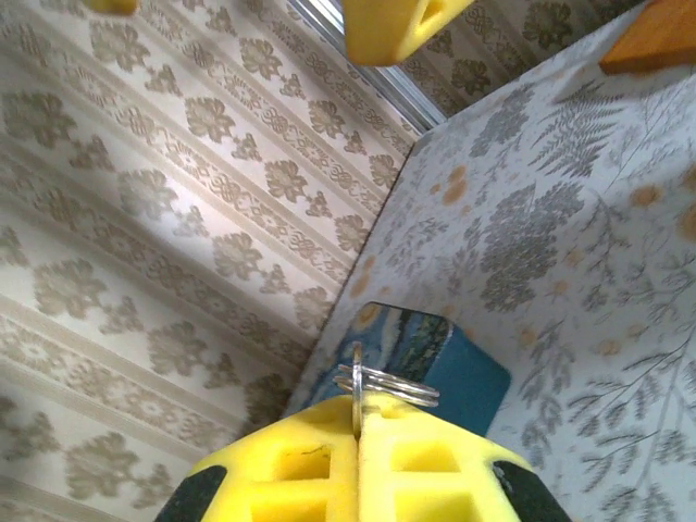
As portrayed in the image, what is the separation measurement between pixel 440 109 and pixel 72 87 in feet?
1.919

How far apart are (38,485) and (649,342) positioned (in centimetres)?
55.2

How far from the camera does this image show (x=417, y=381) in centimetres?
28.0

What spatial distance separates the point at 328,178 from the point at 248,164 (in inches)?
5.26

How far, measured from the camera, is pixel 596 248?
324 mm

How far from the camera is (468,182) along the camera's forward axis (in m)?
0.542

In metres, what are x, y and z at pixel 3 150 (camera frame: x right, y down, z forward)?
(-0.378, -0.120, 0.455)

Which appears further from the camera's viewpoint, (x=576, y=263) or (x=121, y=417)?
(x=121, y=417)

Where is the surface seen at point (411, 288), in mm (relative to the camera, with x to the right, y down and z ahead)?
(69, 31, 493)

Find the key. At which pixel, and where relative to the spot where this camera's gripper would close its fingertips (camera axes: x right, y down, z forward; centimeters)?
[357, 375], offset (-0.1, -1.2, -1.0)

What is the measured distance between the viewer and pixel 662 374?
0.237 metres

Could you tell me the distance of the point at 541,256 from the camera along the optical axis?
366 millimetres

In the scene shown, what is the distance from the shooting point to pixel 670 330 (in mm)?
248

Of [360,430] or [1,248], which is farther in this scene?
[1,248]

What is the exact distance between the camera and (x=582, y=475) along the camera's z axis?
238mm

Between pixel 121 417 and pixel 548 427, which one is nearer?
pixel 548 427

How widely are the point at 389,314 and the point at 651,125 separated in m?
0.274

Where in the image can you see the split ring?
(387,385)

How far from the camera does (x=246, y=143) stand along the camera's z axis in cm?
61.3
